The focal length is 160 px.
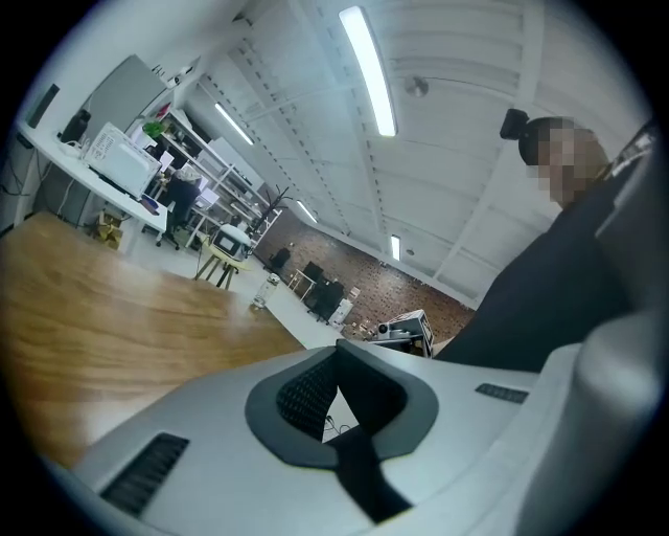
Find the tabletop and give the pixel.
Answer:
(94, 315)

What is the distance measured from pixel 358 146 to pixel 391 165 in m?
0.575

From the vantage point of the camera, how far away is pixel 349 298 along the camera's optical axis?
15.298ft

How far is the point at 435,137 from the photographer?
125.5cm

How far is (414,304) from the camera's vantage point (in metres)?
4.142

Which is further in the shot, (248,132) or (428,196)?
(248,132)

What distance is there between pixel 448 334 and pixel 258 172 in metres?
7.156

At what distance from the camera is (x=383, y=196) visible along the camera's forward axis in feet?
9.169

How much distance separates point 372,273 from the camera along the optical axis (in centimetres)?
477.0

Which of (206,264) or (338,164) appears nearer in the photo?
(206,264)

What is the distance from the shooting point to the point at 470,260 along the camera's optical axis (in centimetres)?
261.7

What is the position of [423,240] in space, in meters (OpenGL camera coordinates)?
(1.952, 0.574, -3.203)

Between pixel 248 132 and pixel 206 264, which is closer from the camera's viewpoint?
pixel 206 264

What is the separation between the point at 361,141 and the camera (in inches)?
71.03

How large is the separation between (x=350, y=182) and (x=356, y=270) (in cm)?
270.1

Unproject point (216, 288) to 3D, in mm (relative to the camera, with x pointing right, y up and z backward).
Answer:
(-532, -100, -607)

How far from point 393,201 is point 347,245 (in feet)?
8.889

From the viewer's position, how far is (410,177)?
6.602ft
